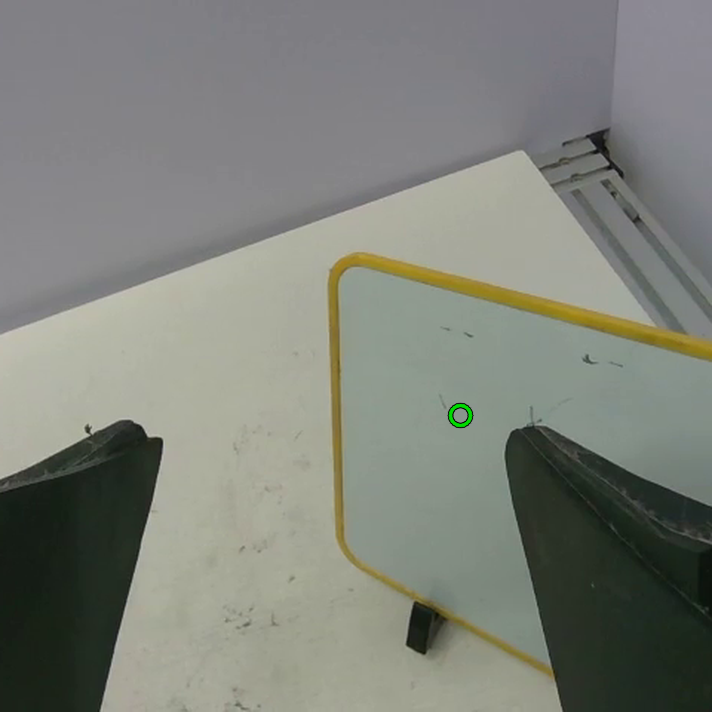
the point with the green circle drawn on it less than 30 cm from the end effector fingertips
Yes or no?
yes

